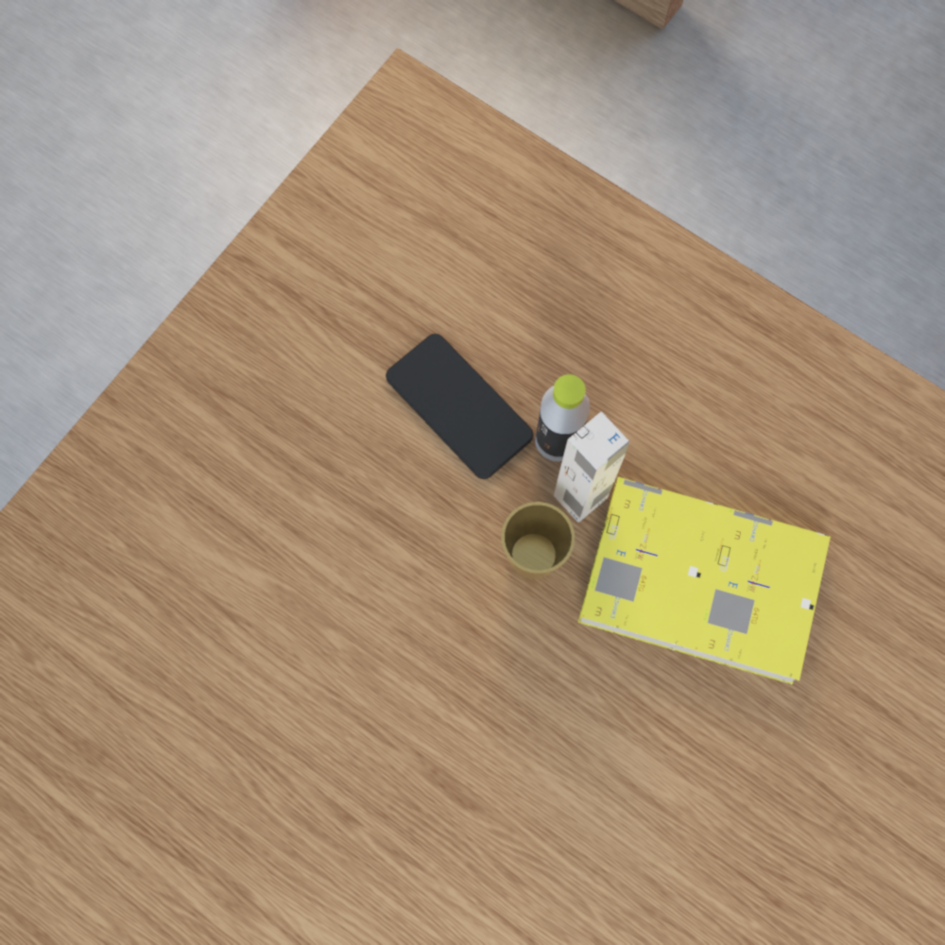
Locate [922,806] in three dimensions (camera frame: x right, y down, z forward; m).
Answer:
(0.436, 0.324, 1.256)

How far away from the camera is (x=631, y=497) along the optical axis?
4.314 ft

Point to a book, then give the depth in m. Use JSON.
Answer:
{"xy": [706, 580], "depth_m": 1.290}

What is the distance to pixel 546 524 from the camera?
4.265 feet

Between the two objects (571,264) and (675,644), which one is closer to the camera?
(675,644)

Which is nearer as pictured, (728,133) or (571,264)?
(571,264)

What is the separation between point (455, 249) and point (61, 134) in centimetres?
131.4

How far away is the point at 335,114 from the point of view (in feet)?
8.04

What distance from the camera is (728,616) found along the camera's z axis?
1.28m

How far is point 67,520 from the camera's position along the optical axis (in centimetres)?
133.0

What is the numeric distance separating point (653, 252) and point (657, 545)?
13.40 inches

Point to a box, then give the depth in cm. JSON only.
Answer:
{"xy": [590, 466], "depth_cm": 116.9}

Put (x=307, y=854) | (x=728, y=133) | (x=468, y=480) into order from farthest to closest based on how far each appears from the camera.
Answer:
(x=728, y=133), (x=468, y=480), (x=307, y=854)

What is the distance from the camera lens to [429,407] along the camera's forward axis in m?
1.36

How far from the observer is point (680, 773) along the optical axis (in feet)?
4.14

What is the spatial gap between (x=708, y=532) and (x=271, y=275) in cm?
54.4

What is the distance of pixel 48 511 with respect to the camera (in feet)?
4.37

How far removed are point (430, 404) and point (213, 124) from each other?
51.38 inches

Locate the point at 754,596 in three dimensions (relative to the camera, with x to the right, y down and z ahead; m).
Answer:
(0.280, 0.123, 1.286)
